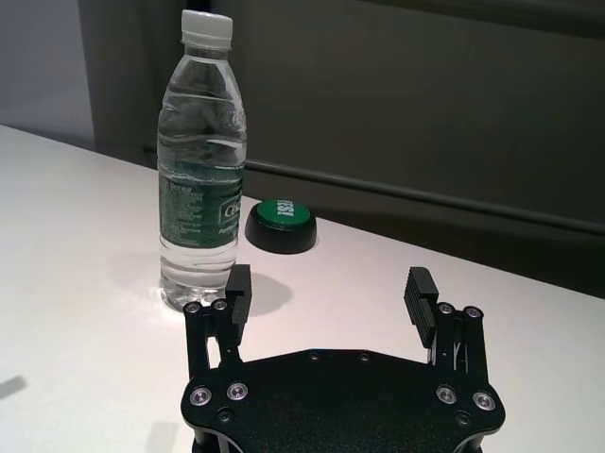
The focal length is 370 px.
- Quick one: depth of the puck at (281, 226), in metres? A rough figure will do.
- Its depth is about 0.40 metres.
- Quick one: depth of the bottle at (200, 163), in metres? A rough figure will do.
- Its depth is about 0.24 metres.
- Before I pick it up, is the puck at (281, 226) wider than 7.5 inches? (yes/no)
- no
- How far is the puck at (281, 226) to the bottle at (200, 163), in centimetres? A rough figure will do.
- About 17 centimetres.
